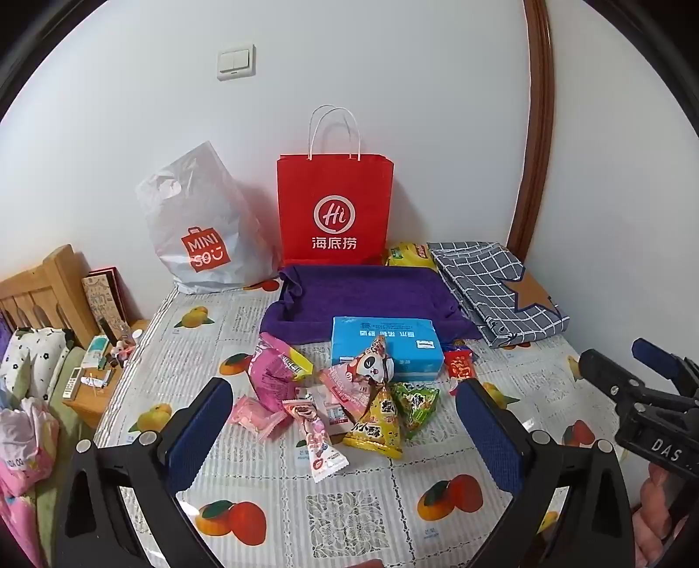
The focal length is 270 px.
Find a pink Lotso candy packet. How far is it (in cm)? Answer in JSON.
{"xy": [350, 381], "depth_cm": 29.7}
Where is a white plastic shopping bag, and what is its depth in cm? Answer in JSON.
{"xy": [202, 225], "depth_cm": 44.9}
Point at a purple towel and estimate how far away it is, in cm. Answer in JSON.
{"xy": [316, 294], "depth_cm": 55.2}
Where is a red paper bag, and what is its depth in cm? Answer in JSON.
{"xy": [333, 198], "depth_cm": 50.7}
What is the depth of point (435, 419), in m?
0.318
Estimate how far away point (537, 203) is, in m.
0.602
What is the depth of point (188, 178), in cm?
37.0
